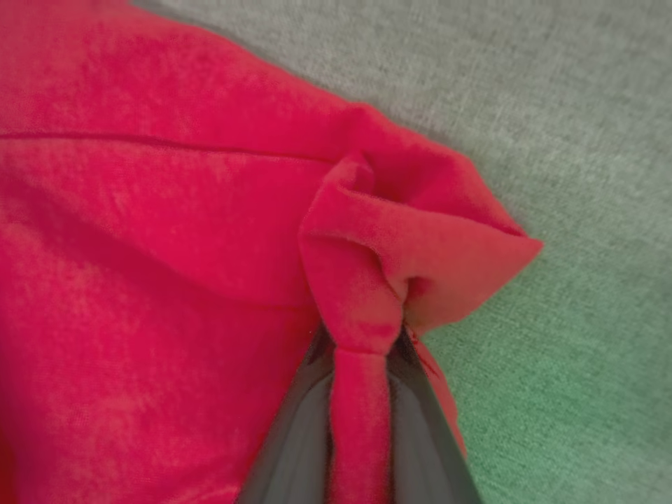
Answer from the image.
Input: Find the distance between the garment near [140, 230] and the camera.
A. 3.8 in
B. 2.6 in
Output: A
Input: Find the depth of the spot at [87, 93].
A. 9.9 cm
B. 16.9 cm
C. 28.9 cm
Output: A
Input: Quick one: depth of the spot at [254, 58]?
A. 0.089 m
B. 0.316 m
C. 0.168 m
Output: A
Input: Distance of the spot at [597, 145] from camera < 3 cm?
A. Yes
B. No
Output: B
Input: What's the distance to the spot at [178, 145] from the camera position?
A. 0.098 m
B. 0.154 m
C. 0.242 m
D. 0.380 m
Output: A
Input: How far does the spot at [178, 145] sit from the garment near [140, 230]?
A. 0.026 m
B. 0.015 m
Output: A
